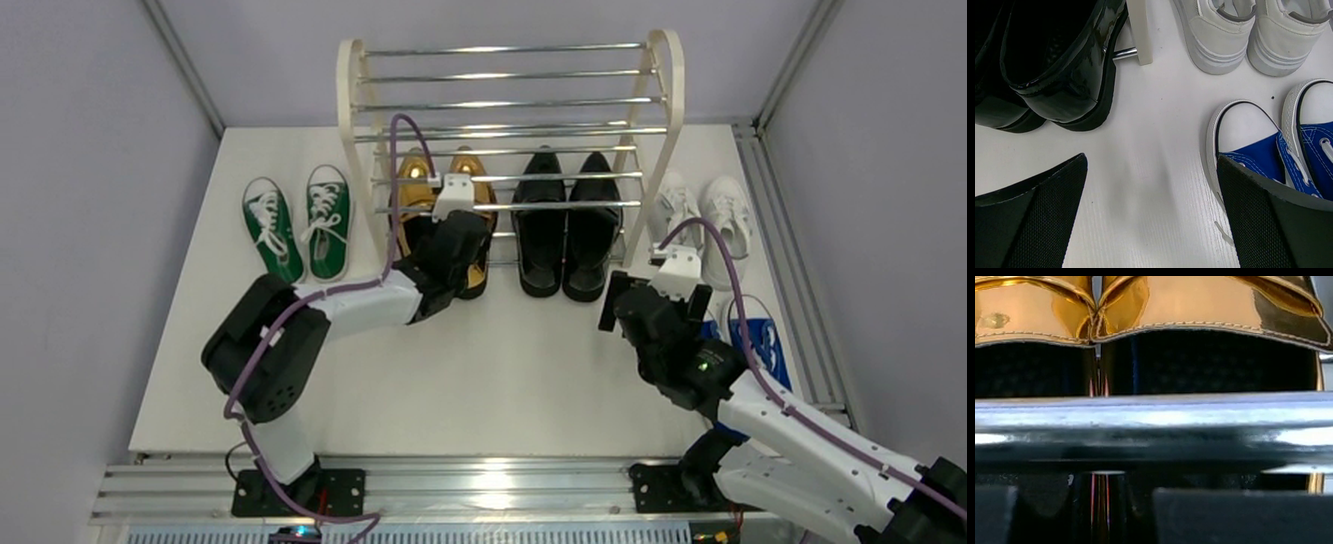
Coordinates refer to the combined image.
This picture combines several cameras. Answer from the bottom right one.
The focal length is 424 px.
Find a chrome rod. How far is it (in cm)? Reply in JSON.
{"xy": [1107, 432], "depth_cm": 8.4}
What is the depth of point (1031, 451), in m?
0.085
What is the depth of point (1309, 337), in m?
0.150
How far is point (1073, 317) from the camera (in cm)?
16.7
